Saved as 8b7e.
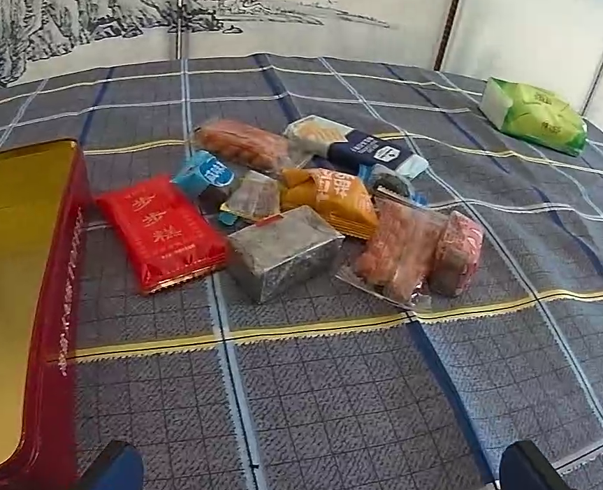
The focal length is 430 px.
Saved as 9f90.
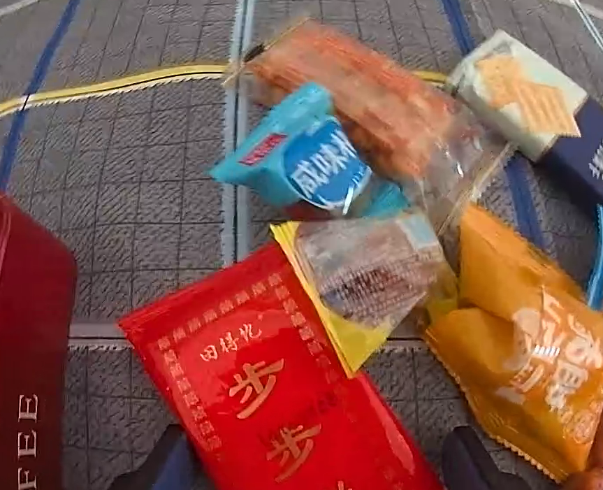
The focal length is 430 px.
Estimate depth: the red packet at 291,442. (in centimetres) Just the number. 10
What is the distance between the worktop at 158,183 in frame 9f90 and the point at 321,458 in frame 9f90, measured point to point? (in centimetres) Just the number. 11
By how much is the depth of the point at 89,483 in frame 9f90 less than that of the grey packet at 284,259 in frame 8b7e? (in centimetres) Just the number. 12
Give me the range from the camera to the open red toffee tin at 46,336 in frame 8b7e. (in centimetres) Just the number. 16
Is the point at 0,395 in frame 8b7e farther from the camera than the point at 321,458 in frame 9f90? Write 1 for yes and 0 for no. 1
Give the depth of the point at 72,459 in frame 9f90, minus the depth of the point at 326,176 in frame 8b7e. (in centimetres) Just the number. -17
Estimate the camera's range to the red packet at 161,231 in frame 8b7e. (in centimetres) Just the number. 26
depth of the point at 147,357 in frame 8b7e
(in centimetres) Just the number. 20
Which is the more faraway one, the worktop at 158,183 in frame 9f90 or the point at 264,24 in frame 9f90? point at 264,24 in frame 9f90
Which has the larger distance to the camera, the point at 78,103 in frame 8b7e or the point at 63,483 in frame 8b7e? point at 78,103 in frame 8b7e
